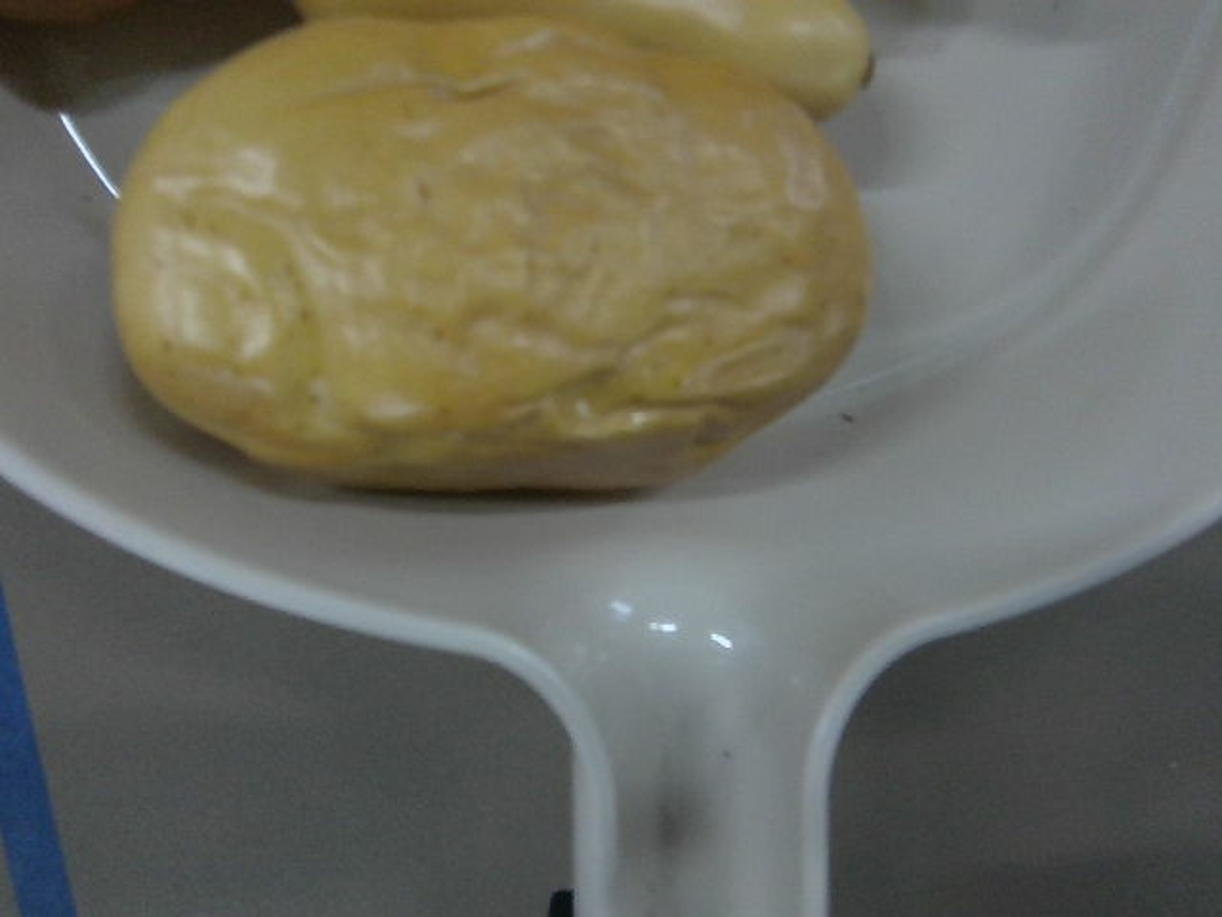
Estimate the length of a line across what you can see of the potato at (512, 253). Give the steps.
Physical size ≈ 9.4 cm
Edge pixels: (115, 257), (865, 250)
Apparent size = sqrt((865 - 115)^2 + (257 - 250)^2) = 750 px
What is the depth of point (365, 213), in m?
0.100
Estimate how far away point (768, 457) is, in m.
0.138
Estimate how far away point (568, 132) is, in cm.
10.5
